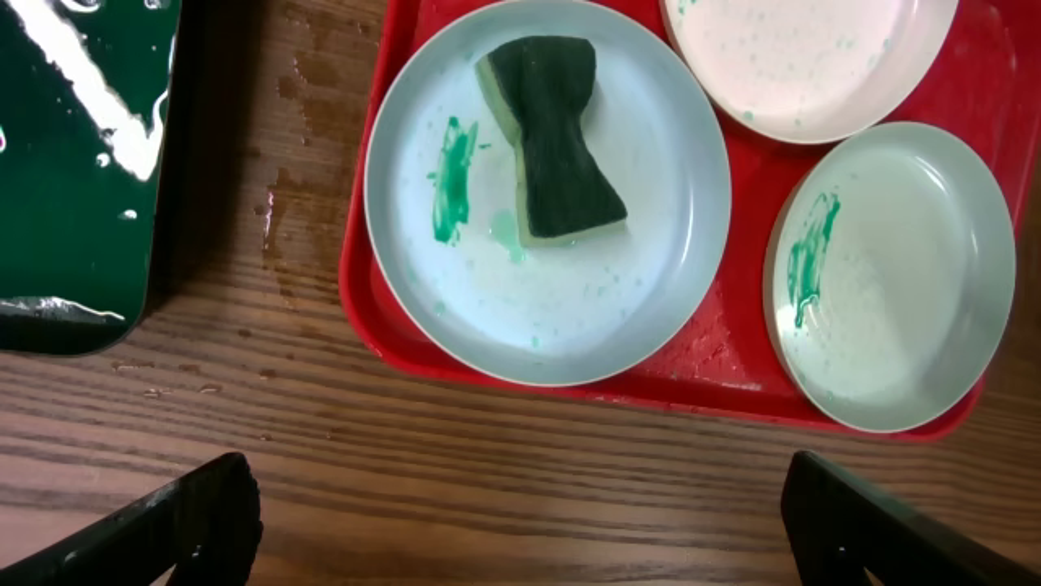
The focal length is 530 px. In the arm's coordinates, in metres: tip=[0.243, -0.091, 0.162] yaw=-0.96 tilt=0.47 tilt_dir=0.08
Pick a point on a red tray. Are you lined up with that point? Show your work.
Red tray: at (713, 373)
Spot straight below the gripper: (432, 347)
Gap right in the picture ≈ 0.163 m
Gap up in the picture ≈ -0.021 m
Picture right, in the arm's axes = (cos(yaw), sin(yaw)) = (cos(-0.96), sin(-0.96)) = (0.574, -0.819)
Picture up, in the arm's axes = (-sin(yaw), cos(yaw)) = (0.819, 0.574)
Move = gap right × picture right + gap up × picture up = 0.163 × (0.574, -0.819) + (-0.021) × (0.819, 0.574) = (0.076, -0.146) m
Goal = tip + move = (0.243, -0.091) + (0.076, -0.146) = (0.319, -0.237) m
Distance to move = √(0.076² + (-0.146)²) = 0.165 m
Lined up (within 0.02 m)? 0.165 ≥ 0.02, so no
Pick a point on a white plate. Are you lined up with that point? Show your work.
White plate: at (550, 318)
Spot straight below the gripper: (432, 347)
Gap right in the picture ≈ 0.061 m
Gap up in the picture ≈ 0.012 m
Picture right, in the arm's axes = (cos(yaw), sin(yaw)) = (cos(-0.96), sin(-0.96)) = (0.574, -0.819)
Picture up, in the arm's axes = (-sin(yaw), cos(yaw)) = (0.819, 0.574)
Move = gap right × picture right + gap up × picture up = 0.061 × (0.574, -0.819) + 0.012 × (0.819, 0.574) = (0.045, -0.043) m
Goal = tip + move = (0.243, -0.091) + (0.045, -0.043) = (0.288, -0.134) m
Distance to move = √(0.045² + (-0.043)²) = 0.062 m
Lined up (within 0.02 m)? 0.062 ≥ 0.02, so no
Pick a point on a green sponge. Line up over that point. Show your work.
Green sponge: at (537, 74)
Spot straight below the gripper: (432, 347)
Gap right in the picture ≈ 0.042 m
Gap up in the picture ≈ 0.123 m
Picture right, in the arm's axes = (cos(yaw), sin(yaw)) = (cos(-0.96), sin(-0.96)) = (0.574, -0.819)
Picture up, in the arm's axes = (-sin(yaw), cos(yaw)) = (0.819, 0.574)
Move = gap right × picture right + gap up × picture up = 0.042 × (0.574, -0.819) + 0.123 × (0.819, 0.574) = (0.125, 0.036) m
Goal = tip + move = (0.243, -0.091) + (0.125, 0.036) = (0.368, -0.055) m
Distance to move = √(0.125² + 0.036²) = 0.130 m
Lined up already (within 0.02 m)? 0.130 ≥ 0.02, so no
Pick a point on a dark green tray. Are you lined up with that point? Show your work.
Dark green tray: at (77, 168)
Spot straight below the gripper: (432, 347)
Gap right in the picture ≈ -0.146 m
Gap up in the picture ≈ 0.077 m
Picture right, in the arm's axes = (cos(yaw), sin(yaw)) = (cos(-0.96), sin(-0.96)) = (0.574, -0.819)
Picture up, in the arm's axes = (-sin(yaw), cos(yaw)) = (0.819, 0.574)
Move = gap right × picture right + gap up × picture up = -0.146 × (0.574, -0.819) + 0.077 × (0.819, 0.574) = (-0.021, 0.164) m
Goal = tip + move = (0.243, -0.091) + (-0.021, 0.164) = (0.222, 0.073) m
Distance to move = √((-0.021)² + 0.164²) = 0.165 m
Lined up (within 0.02 m)? 0.165 ≥ 0.02, so no
